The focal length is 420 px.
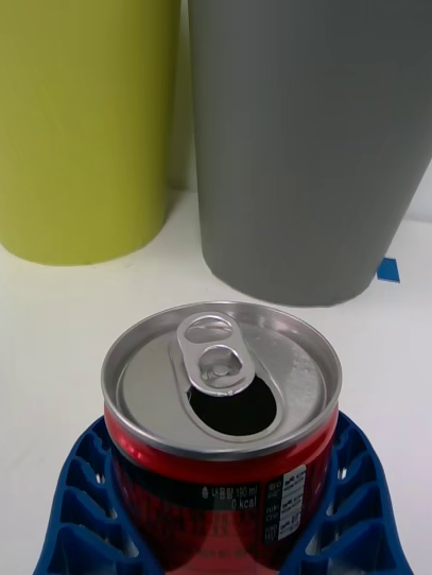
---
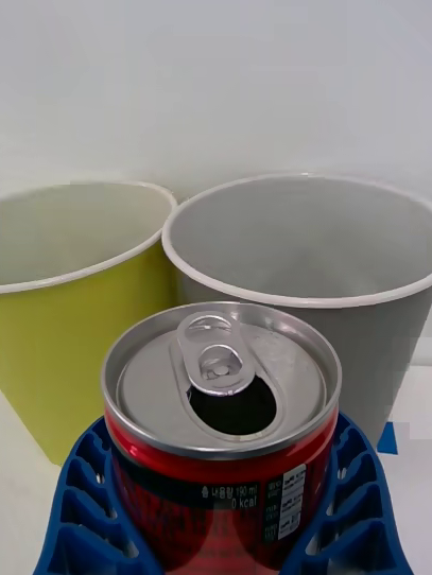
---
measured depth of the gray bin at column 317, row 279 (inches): 16.5
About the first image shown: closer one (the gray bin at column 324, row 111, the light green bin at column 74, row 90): gray bin
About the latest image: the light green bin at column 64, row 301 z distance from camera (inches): 10.8
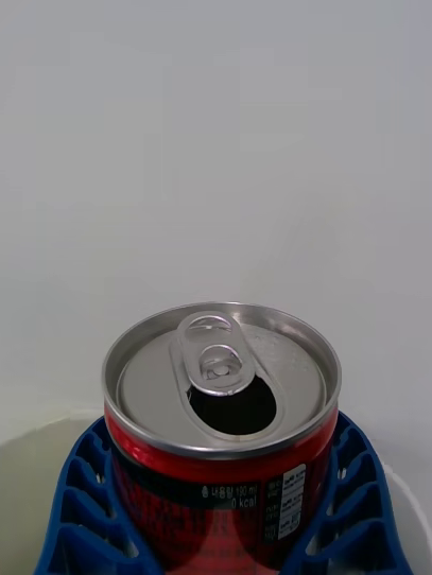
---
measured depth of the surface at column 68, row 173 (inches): 12.3
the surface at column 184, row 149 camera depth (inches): 11.3
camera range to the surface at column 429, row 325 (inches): 12.5
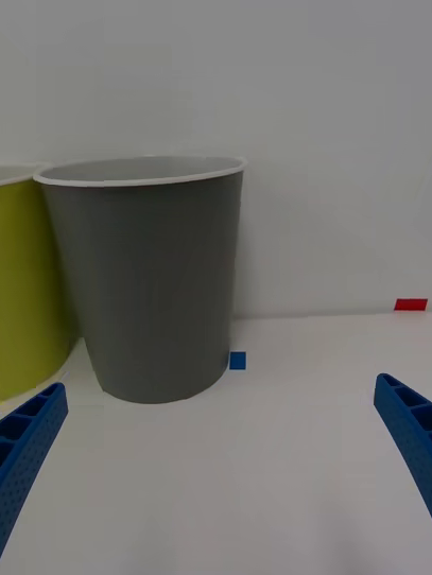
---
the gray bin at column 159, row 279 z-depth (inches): 14.5
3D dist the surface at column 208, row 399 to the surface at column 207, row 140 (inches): 11.8
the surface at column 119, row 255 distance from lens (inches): 13.9
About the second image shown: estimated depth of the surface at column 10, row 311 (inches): 10.8
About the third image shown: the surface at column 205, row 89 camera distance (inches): 10.4
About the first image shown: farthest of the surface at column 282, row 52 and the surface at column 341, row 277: surface at column 341, row 277
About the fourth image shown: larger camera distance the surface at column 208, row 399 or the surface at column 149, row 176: surface at column 149, row 176
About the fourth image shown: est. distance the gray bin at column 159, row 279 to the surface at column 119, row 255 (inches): 1.6
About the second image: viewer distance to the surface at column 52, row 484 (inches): 15.7
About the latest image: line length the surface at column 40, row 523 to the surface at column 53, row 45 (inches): 18.7
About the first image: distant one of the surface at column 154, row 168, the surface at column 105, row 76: surface at column 154, row 168
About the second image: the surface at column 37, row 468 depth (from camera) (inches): 16.3
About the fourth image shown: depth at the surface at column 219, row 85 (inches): 18.5
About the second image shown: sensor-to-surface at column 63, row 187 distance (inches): 16.3
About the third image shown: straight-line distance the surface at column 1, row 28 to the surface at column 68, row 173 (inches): 4.0
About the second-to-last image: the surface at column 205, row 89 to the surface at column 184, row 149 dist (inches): 1.6
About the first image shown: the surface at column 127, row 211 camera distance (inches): 13.3
